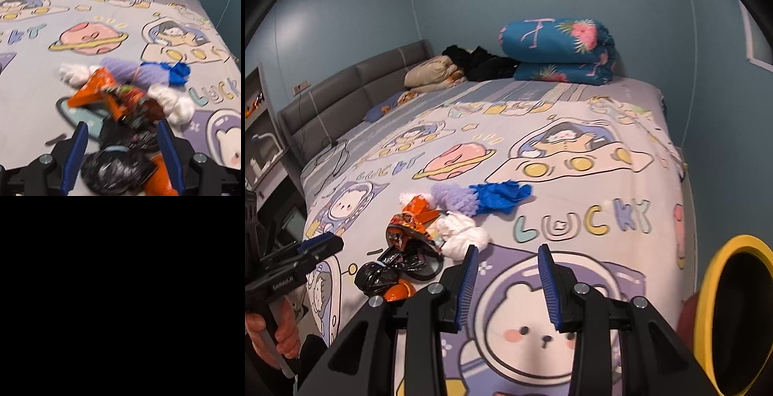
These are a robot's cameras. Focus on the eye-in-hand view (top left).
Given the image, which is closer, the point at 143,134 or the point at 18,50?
the point at 143,134

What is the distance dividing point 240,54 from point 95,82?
1.25m

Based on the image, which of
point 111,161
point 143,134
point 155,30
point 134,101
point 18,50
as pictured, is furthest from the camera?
point 155,30

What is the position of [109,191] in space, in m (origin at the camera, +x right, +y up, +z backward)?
(-0.011, -0.094, -0.159)

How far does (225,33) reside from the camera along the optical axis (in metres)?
1.33

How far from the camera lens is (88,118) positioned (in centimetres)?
25.7

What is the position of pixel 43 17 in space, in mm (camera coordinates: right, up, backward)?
(-229, 231, -445)

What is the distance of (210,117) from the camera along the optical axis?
297mm

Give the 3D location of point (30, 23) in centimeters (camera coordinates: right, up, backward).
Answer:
(-25.5, 20.4, -41.6)

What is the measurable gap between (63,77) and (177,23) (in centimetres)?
44.7

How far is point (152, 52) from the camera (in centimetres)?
41.1

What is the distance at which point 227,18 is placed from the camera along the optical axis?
133.5 centimetres

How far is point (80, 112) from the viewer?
0.858 feet

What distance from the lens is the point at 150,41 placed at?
44.4 cm

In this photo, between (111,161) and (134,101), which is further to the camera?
(134,101)

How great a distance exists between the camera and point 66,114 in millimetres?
253

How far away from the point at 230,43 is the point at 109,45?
1.30 m

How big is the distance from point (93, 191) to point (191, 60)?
375mm

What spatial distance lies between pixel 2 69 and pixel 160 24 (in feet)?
1.56

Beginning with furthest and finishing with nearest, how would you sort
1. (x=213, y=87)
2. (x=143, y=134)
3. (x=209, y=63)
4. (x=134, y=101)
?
(x=209, y=63), (x=213, y=87), (x=143, y=134), (x=134, y=101)

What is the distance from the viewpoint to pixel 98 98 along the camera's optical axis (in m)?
0.25

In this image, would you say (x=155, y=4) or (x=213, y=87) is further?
(x=155, y=4)

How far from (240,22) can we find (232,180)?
1.52 metres
